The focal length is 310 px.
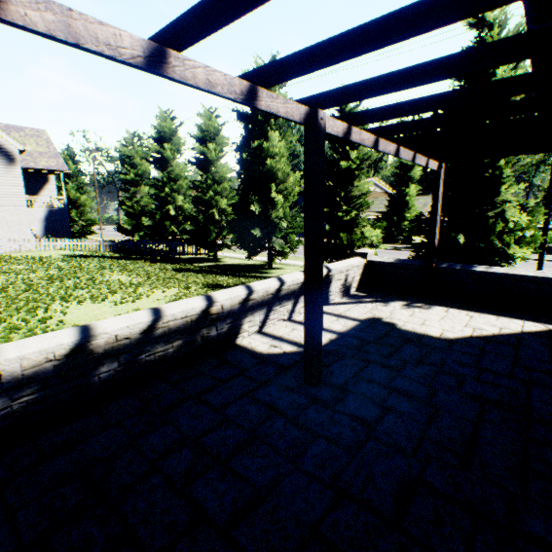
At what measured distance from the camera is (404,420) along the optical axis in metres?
3.07

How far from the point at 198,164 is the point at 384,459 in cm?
2208

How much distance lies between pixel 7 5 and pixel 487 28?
48.0 feet

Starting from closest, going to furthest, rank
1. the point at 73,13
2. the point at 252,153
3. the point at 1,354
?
the point at 73,13, the point at 1,354, the point at 252,153

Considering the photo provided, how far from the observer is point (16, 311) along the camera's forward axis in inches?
275

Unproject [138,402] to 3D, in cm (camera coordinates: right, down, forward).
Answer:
(-150, 138, 346)

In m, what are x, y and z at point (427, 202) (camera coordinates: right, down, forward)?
(21.98, -10.56, 44.33)

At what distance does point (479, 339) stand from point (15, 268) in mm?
15761

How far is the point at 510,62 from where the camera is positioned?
2.10 meters

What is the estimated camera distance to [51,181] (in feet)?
99.9

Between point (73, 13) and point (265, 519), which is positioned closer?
point (73, 13)

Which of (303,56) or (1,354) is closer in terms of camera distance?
(303,56)

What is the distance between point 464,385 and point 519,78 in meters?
3.19

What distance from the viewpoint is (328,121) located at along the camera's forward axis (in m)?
3.32

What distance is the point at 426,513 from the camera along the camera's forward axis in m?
2.13

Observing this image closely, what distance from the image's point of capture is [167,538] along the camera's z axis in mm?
2023

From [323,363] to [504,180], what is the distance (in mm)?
11166

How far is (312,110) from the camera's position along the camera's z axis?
3081 millimetres

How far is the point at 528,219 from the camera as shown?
11090 millimetres

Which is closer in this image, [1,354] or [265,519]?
[265,519]

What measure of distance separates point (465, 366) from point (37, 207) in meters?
36.8

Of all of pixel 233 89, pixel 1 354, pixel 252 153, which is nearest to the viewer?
pixel 233 89

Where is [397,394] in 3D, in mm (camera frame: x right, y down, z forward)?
(1371, 1334, 3493)
